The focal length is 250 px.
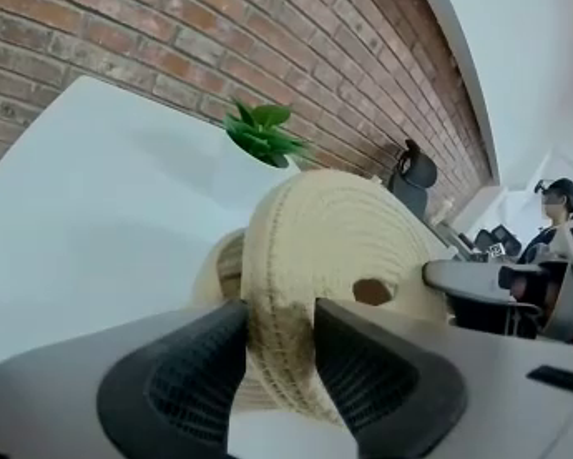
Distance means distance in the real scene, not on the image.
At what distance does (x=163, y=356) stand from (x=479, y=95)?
4.677 ft

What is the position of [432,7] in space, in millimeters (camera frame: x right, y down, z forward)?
(489, -686, 545)

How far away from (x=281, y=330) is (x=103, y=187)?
0.897 feet

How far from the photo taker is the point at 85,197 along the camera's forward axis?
231 millimetres

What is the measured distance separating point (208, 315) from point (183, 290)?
0.517 ft

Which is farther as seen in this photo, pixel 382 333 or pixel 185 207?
pixel 185 207

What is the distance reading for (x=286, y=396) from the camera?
0.117 m

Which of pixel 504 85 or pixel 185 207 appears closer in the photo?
pixel 185 207

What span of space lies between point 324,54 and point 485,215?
2.659 metres

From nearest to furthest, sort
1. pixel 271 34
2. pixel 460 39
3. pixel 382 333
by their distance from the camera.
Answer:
pixel 382 333, pixel 271 34, pixel 460 39

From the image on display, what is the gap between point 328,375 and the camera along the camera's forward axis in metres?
0.113

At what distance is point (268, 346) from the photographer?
0.375ft

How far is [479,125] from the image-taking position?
1251 millimetres

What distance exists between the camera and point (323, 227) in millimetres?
147

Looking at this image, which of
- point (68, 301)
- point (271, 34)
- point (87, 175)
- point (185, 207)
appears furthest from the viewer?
point (271, 34)

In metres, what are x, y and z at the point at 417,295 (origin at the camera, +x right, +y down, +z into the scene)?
(0.112, 0.060, 0.207)

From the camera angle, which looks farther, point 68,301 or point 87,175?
point 87,175

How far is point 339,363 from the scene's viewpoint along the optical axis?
0.104m

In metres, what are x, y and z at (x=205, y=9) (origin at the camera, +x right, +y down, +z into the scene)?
(-0.179, -0.469, 0.397)

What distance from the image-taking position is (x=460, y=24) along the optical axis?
0.539 metres

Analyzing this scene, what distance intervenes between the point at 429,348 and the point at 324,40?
2.447 ft

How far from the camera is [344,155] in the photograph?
951 mm

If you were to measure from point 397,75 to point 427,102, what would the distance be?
287 millimetres
